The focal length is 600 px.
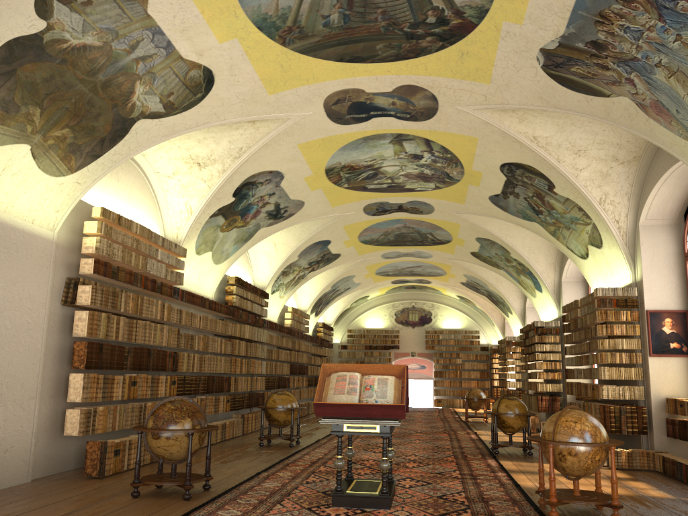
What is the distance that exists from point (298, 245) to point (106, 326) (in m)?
11.3

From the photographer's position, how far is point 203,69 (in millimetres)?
10210

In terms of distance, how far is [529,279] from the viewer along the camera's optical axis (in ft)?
74.3

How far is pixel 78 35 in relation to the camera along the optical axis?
27.2ft

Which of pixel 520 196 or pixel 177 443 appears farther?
pixel 520 196

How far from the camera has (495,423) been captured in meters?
14.5

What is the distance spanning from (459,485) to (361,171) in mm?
9343

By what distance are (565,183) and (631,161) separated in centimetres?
145

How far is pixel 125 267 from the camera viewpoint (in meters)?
12.2

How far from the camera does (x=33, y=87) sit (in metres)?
8.47

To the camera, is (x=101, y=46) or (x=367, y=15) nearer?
(x=101, y=46)

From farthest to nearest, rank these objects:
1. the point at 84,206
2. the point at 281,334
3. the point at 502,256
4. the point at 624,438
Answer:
the point at 281,334 > the point at 502,256 > the point at 624,438 > the point at 84,206

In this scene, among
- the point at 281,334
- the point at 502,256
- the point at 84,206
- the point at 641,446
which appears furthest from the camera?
the point at 281,334

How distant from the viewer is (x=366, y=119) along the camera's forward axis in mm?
13408

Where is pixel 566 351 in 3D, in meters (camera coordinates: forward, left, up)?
(16.32, -6.08, -2.24)

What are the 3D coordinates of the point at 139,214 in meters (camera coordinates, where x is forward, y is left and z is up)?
(13.69, 4.70, 1.27)

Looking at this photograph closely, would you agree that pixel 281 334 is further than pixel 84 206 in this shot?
Yes

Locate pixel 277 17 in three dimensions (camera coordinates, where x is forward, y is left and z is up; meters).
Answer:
(9.43, 1.05, 4.00)

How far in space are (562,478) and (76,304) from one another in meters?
9.48

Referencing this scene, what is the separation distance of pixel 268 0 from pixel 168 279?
6.98 metres

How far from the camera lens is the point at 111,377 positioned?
11166 millimetres

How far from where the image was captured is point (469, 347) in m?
37.6

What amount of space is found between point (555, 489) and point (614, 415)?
486 centimetres
